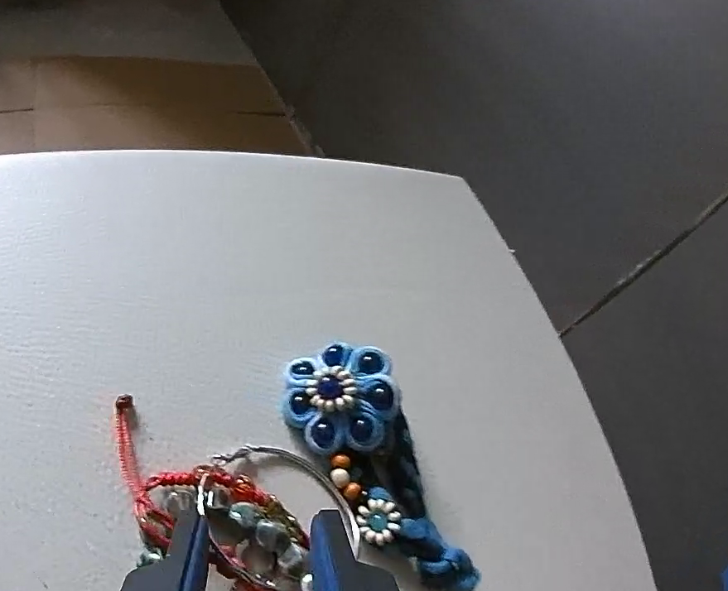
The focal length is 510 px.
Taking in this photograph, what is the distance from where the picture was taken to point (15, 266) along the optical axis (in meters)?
0.140

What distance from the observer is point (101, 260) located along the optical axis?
15.7 centimetres

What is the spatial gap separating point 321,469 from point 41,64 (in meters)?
1.130

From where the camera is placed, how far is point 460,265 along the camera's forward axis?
0.822ft

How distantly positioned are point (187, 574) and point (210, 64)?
1.251m

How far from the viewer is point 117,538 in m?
0.109

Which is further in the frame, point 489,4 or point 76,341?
point 489,4

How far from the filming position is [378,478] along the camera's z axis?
0.496 ft

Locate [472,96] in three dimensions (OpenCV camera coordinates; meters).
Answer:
(0.170, -0.299, 0.713)

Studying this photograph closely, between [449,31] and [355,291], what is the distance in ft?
2.264

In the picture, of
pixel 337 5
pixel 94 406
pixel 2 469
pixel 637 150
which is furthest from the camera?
pixel 337 5

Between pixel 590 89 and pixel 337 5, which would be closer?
pixel 590 89

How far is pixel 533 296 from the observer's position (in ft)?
0.881

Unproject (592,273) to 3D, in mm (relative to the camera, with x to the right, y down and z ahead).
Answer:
(281, -37, 583)

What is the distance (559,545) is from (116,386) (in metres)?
0.178

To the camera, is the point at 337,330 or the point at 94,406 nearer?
the point at 94,406

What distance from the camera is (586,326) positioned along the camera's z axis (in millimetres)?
590

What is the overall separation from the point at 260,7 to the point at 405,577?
4.505ft

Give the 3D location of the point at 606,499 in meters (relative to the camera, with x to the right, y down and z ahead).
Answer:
(0.120, 0.088, 0.209)

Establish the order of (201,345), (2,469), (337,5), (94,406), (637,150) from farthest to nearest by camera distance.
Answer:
(337,5) → (637,150) → (201,345) → (94,406) → (2,469)

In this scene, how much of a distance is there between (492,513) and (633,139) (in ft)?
1.716

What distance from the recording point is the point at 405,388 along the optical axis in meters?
0.188

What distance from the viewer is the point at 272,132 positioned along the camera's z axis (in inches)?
40.80
